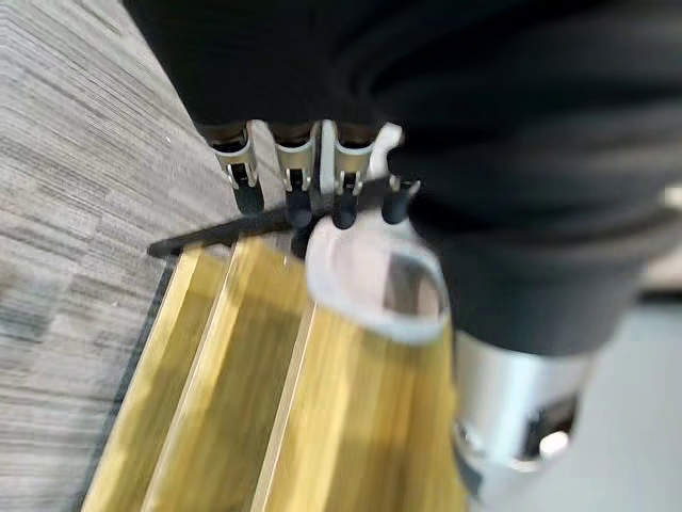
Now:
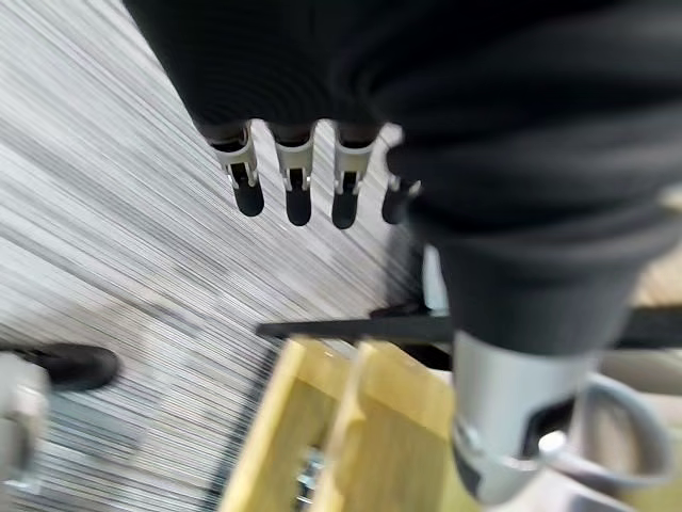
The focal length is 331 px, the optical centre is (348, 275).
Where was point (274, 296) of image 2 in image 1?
[164, 214]
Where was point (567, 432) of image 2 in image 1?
on the gripper
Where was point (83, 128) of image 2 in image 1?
out of view
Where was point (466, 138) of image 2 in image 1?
on the gripper
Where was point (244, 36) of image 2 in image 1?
on the gripper
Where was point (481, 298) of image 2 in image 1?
on the gripper
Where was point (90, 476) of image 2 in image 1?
out of view
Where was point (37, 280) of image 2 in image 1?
out of view
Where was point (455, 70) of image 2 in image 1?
on the gripper
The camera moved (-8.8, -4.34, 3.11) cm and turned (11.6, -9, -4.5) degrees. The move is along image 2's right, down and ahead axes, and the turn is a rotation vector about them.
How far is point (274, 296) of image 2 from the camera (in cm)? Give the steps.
In image 1: (164, 214)
Lens distortion: small
Without the rotation = (164, 214) rotated by (-11.6, 9, 4.5) degrees = (232, 273)
Parallax in x = 232 - 274 = -42 px
Pixels from centre = 232 - 348 = -116 px
Depth = (focal length * move right - pixels from centre * move ahead) / parallax = (331 * (-8.8) - (-116) * 3.11) / (-42) = (-2912.8 - (-360.76)) / (-42) = -2552.04 / (-42) = 60.8 cm
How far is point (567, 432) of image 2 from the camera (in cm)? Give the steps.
In image 1: it moves with the camera, so can't triangulate
Estimated depth ~ 8.2 cm
